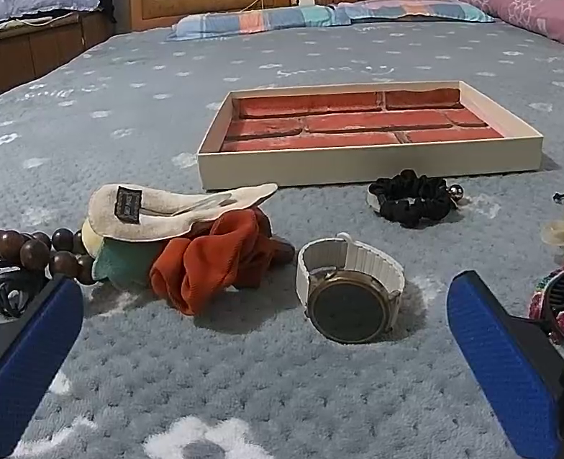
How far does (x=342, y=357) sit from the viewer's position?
0.723 ft

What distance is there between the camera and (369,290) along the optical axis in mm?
220

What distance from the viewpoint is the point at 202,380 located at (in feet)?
0.682

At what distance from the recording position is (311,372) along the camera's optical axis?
212 millimetres

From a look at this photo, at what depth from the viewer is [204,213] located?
10.73 inches

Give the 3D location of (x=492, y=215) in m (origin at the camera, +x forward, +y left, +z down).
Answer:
(0.331, -0.169, -0.006)

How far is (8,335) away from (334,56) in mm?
1018

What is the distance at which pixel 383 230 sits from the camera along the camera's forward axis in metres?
0.328

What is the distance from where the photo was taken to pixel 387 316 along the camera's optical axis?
223 mm

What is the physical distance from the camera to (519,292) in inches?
9.56

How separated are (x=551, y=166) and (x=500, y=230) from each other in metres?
0.147

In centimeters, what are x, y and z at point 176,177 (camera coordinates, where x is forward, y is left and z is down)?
(43.3, 10.5, -5.0)

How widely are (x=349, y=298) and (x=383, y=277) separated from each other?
0.167ft

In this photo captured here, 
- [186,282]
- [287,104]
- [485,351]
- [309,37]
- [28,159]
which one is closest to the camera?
[485,351]

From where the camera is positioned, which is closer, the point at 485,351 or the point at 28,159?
the point at 485,351

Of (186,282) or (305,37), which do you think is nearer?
(186,282)

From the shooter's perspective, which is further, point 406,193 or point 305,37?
point 305,37

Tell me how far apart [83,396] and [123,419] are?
27mm

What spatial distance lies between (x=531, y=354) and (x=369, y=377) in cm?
13.3

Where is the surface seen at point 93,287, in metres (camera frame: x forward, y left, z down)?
(0.284, 0.127, 0.043)

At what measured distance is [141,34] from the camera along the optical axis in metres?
1.761

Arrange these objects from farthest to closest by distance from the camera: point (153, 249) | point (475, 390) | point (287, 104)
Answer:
1. point (287, 104)
2. point (153, 249)
3. point (475, 390)

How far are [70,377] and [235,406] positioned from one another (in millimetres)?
88
